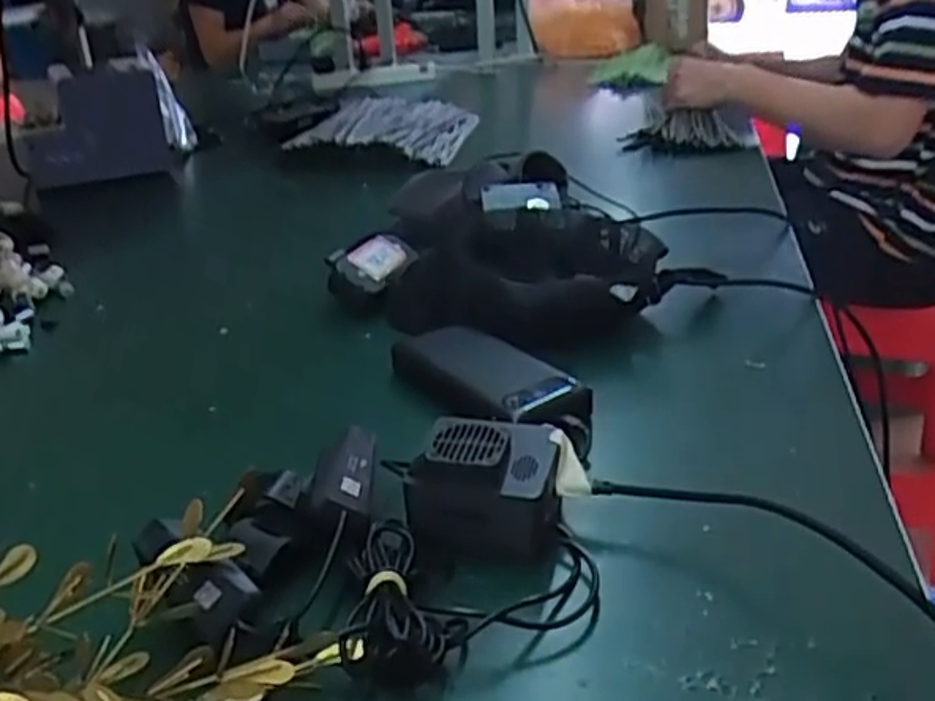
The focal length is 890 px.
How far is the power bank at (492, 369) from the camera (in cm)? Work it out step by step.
Edge pixels: (394, 344), (590, 419)
Real size ≈ 15.5 cm
Apparent size = √((590 - 394)² + (419 - 344)²) = 210 px
Distance = focal length · real size / apparent size = 890 · 15.5 / 210 = 65.7 cm
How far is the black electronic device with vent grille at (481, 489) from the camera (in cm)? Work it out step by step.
Edge pixels: (404, 497), (560, 497)
Real size ≈ 8.7 cm
Apparent size = 560 - 404 = 156 px
Distance = focal length · real size / apparent size = 890 · 8.7 / 156 = 49.6 cm
